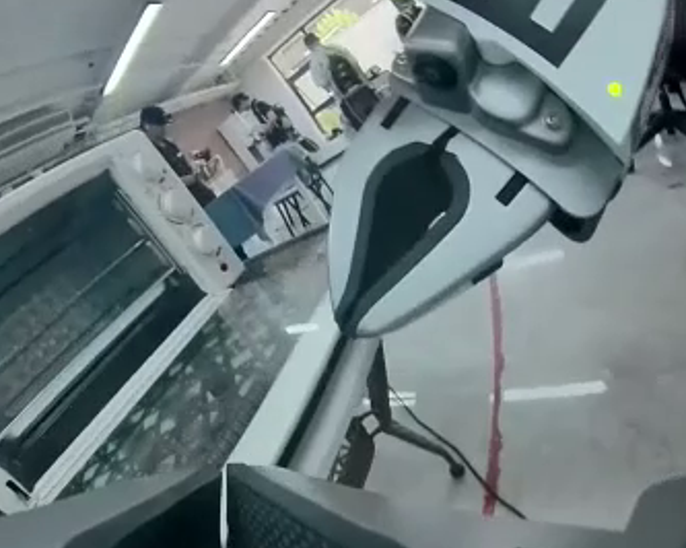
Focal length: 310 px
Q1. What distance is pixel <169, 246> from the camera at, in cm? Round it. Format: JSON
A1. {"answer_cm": 35}

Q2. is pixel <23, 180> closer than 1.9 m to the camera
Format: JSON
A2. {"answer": false}

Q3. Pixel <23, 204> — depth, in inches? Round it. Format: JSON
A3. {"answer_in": 8}

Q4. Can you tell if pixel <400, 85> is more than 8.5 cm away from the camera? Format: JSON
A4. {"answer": true}

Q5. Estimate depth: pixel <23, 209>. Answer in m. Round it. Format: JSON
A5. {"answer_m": 0.20}

